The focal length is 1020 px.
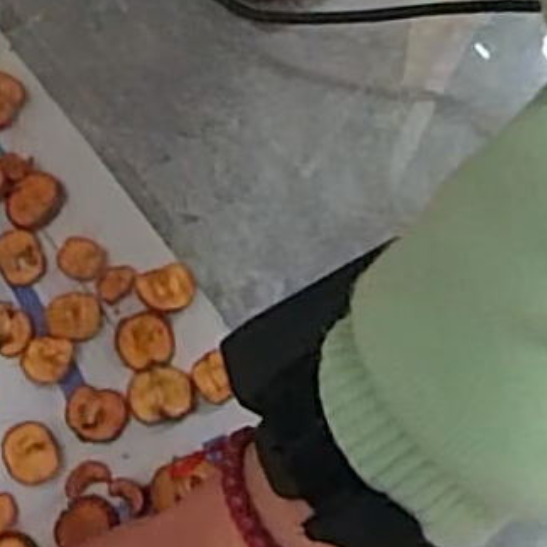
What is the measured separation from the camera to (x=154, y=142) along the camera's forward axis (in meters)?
0.421

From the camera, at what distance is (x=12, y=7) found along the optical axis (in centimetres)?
43.4

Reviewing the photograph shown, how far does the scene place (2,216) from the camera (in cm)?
40.1

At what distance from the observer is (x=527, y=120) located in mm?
226

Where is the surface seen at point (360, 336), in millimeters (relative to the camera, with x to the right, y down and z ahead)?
(21, 15, 248)

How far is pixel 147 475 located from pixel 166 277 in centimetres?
7.6

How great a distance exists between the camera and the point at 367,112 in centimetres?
43.0

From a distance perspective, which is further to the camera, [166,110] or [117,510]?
[166,110]

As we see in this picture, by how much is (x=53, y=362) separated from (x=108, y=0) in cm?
16.2

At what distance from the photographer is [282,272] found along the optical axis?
1.334 ft

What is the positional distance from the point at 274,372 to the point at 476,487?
8.4cm

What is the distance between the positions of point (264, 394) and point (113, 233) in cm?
13.1

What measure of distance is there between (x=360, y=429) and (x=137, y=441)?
0.159m

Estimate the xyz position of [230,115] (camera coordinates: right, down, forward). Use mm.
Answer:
(-18, -66, 426)

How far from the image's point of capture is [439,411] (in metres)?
0.231

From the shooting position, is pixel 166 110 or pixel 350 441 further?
pixel 166 110

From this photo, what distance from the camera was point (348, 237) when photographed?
1.357ft

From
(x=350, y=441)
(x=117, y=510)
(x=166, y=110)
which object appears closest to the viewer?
(x=350, y=441)

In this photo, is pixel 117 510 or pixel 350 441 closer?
pixel 350 441

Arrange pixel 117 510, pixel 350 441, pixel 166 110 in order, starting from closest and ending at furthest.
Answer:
pixel 350 441, pixel 117 510, pixel 166 110

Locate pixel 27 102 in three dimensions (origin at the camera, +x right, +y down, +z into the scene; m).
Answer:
(-0.102, -0.071, 0.417)

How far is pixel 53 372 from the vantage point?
38.3 centimetres

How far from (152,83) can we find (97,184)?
2.03 inches
